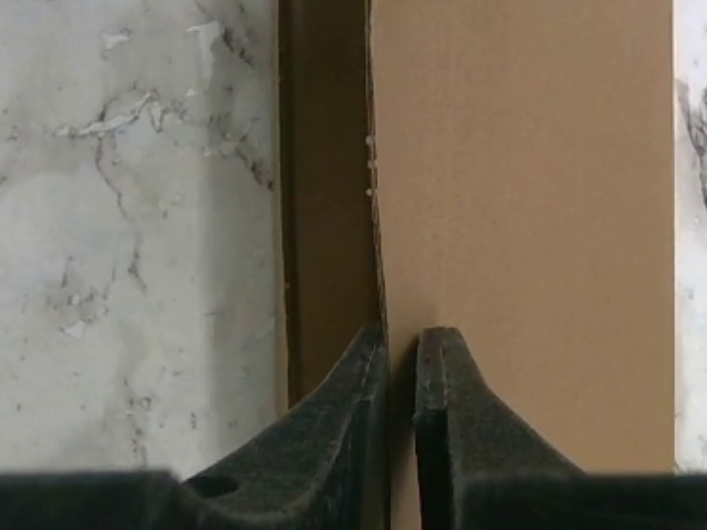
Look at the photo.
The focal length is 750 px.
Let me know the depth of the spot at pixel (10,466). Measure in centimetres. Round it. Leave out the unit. 22
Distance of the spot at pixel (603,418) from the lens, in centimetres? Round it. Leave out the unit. 21
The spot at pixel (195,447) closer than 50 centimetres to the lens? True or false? true
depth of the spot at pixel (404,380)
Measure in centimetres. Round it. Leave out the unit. 14
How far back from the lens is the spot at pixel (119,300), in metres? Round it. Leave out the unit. 0.23
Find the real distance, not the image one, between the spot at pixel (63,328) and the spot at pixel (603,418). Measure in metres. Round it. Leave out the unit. 0.16
